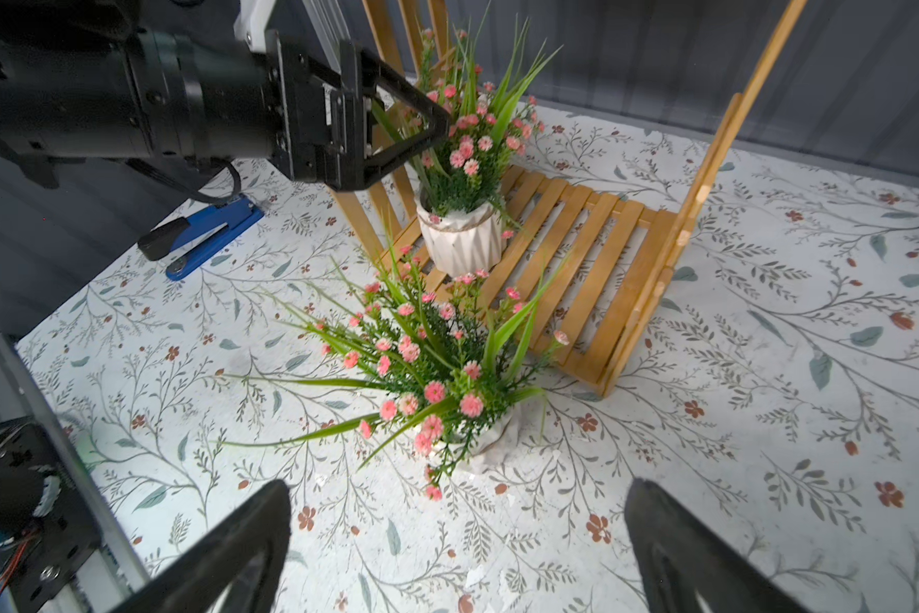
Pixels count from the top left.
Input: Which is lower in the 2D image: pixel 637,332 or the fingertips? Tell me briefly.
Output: In the 2D image, the fingertips appear lower than pixel 637,332.
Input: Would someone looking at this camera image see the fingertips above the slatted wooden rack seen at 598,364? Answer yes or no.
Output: No.
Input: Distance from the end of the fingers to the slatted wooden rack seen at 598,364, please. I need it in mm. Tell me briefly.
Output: Estimated at 255 mm.
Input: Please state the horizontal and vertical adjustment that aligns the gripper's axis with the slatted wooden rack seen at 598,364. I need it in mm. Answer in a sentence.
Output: Move 119 mm to the right and 100 mm down.
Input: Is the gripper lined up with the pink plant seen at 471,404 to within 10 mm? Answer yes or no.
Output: no
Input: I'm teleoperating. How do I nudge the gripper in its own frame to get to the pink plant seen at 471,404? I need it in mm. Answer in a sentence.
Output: Using the gripper's own axes, the move from the fingertips to the pink plant seen at 471,404 is 1 mm to the right, 21 mm down and 61 mm forward.
